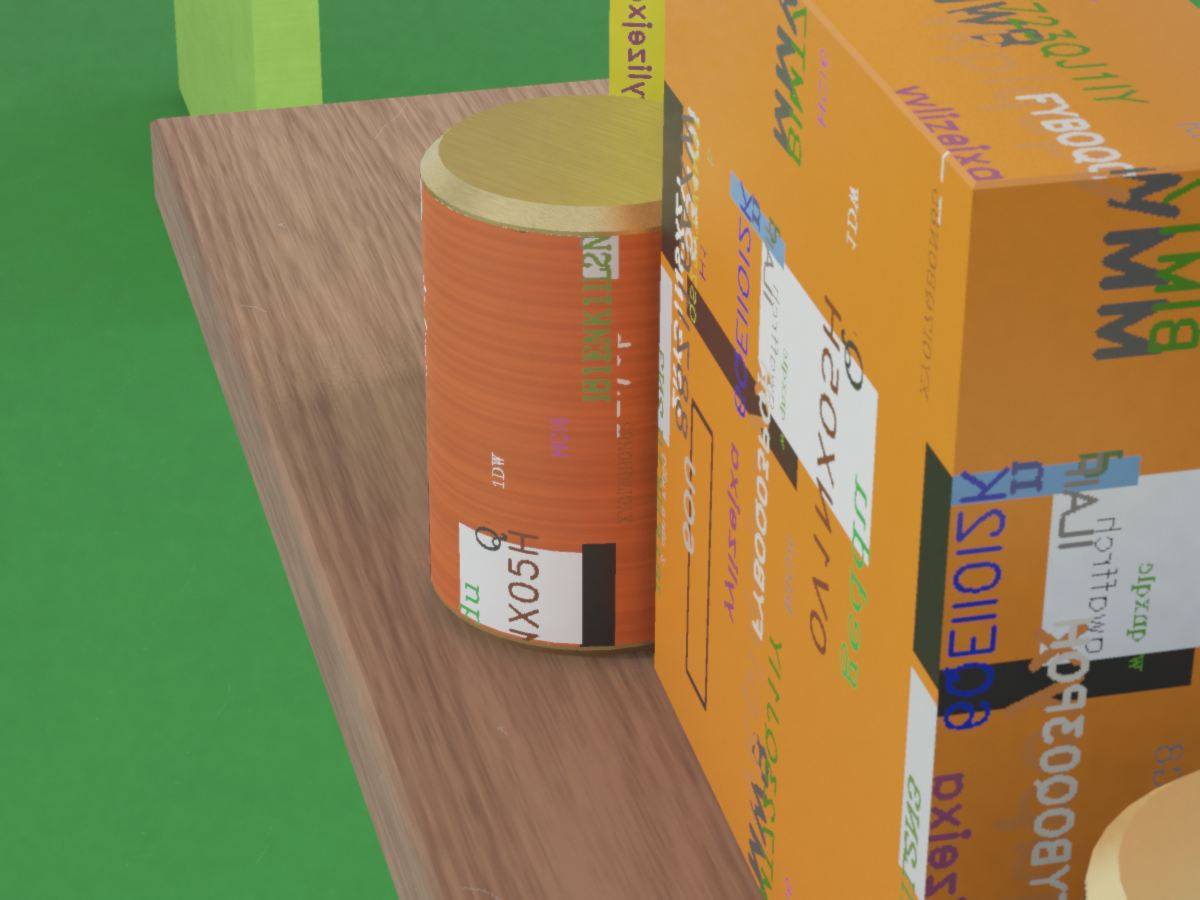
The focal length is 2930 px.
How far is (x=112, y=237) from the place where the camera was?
2.850m

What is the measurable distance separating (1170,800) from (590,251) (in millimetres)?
230

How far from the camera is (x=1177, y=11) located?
487mm

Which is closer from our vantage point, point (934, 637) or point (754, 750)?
point (934, 637)

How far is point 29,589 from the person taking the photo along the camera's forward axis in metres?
2.249

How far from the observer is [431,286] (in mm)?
642

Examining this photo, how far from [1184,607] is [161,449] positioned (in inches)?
80.53

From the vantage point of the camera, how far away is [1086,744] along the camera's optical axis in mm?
471

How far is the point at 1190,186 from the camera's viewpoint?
0.428 meters

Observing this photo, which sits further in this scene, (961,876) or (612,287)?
(612,287)

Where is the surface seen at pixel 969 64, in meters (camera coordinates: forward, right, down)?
(0.464, 0.058, -0.061)

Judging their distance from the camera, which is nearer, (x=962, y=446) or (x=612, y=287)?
(x=962, y=446)

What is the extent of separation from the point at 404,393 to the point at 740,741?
0.223m

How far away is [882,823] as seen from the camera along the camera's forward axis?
0.496m

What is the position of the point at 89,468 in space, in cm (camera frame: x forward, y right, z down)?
(242.5, -42.2, 1.5)

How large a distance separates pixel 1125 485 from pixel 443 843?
201 mm

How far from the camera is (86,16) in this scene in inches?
134.77

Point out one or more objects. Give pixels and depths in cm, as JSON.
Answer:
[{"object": "can", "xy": [545, 370], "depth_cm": 62.7}]
